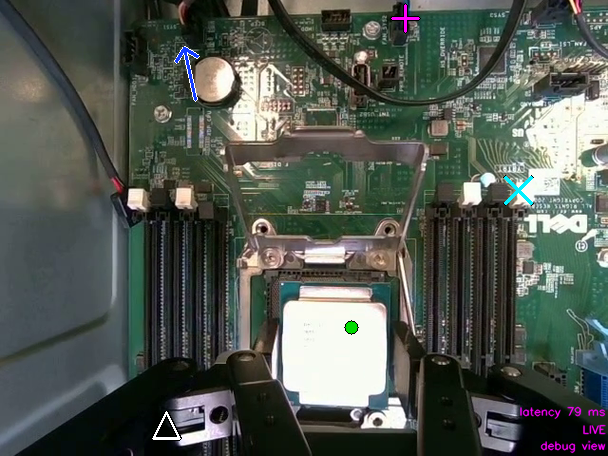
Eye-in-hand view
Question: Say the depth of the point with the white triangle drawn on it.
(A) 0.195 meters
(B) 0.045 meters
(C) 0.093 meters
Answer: (C)

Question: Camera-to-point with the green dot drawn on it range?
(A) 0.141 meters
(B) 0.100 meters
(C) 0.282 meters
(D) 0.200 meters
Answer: (A)

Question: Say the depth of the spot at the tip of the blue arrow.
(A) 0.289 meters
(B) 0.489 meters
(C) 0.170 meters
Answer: (C)

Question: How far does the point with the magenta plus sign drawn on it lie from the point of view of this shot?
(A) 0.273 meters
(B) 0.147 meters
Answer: (B)

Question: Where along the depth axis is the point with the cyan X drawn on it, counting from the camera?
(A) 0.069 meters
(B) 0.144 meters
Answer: (B)

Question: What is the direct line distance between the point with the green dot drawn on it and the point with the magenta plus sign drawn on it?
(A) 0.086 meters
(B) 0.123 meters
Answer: (B)

